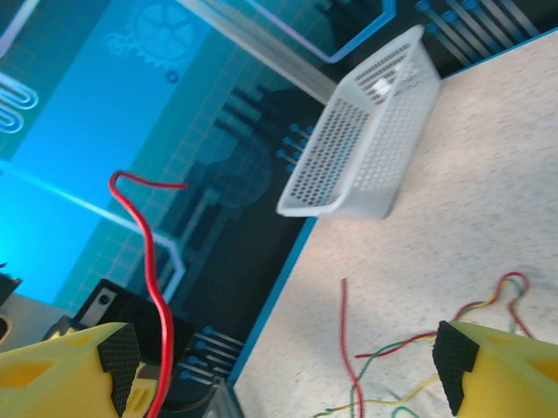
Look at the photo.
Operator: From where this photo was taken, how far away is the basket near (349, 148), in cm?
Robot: 75.9 cm
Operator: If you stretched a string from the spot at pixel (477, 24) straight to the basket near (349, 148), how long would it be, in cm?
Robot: 32.3 cm
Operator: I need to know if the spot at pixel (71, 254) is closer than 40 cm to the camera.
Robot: Nope
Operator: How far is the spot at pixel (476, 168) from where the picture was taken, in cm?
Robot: 43.3 cm
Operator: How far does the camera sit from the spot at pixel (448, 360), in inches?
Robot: 3.4 in
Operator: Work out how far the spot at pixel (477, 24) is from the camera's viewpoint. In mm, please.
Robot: 501 mm
